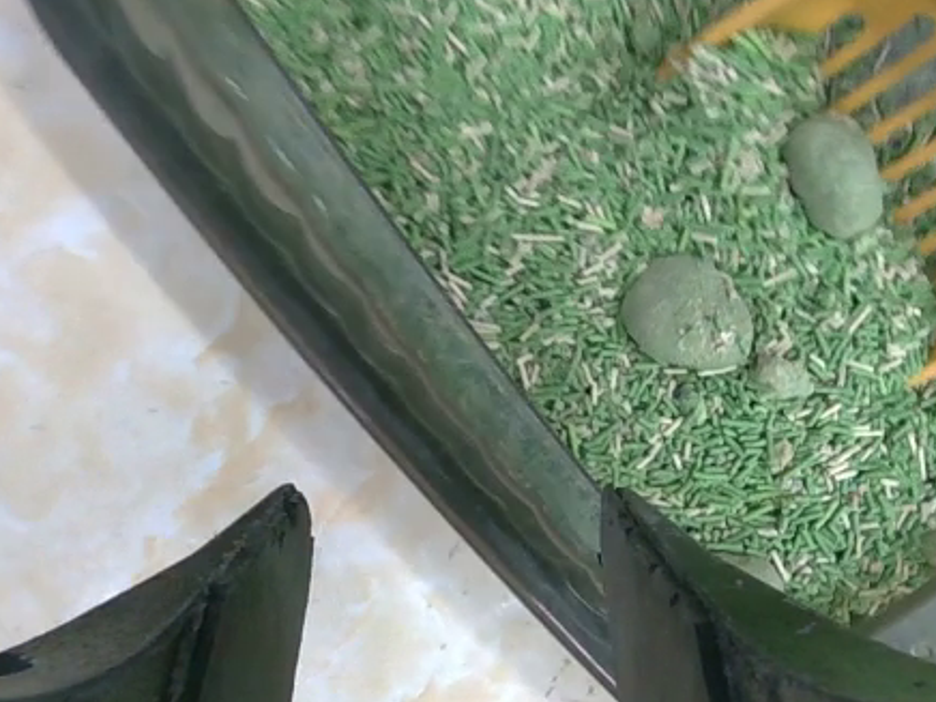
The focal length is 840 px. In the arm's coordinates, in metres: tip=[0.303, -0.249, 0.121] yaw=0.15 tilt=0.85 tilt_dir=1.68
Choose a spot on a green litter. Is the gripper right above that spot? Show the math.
Green litter: at (475, 35)
Going straight down, the gripper lands at: (451, 487)
Error right in the image ≈ 0.008 m
Error up in the image ≈ 0.112 m
Image right, in the arm's axes = (cos(yaw), sin(yaw)) = (cos(0.15), sin(0.15)) = (0.989, 0.149)
Image up, in the arm's axes = (-sin(yaw), cos(yaw)) = (-0.149, 0.989)
Move = error right · image right + error up · image up = 0.008 · (0.989, 0.149) + 0.112 · (-0.149, 0.989) = (-0.009, 0.112) m
Target = tip + move = (0.303, -0.249) + (-0.009, 0.112) = (0.294, -0.137) m
Length of the move = √((-0.009)² + 0.112²) = 0.112 m
Lined up (within 0.02 m)? 0.112 ≥ 0.02, so no
